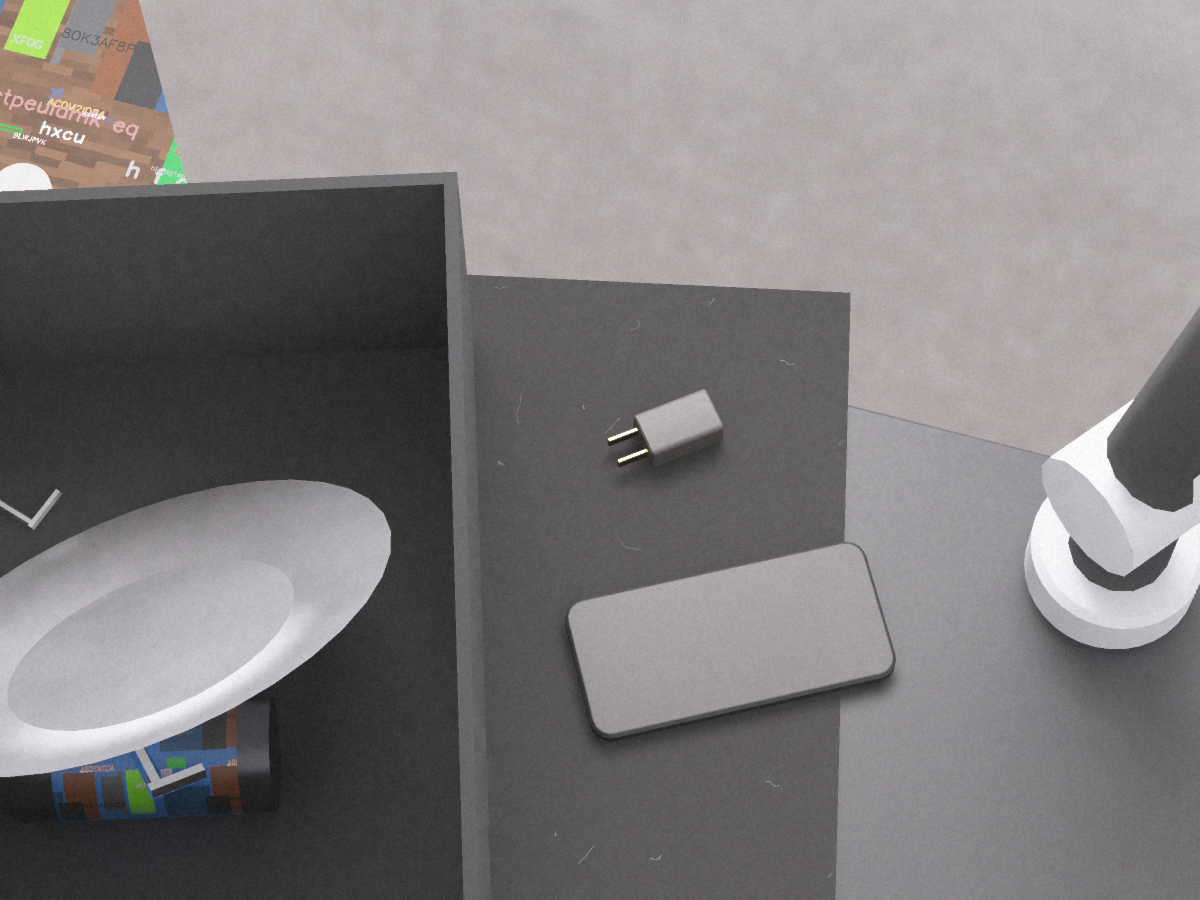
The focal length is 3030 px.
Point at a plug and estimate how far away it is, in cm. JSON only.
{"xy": [674, 429], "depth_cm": 152.0}
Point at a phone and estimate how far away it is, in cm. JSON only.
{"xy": [729, 641], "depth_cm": 148.1}
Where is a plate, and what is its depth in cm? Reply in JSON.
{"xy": [176, 615], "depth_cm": 142.7}
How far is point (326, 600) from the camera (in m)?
1.38
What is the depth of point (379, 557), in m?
1.39
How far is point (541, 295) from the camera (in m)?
1.57
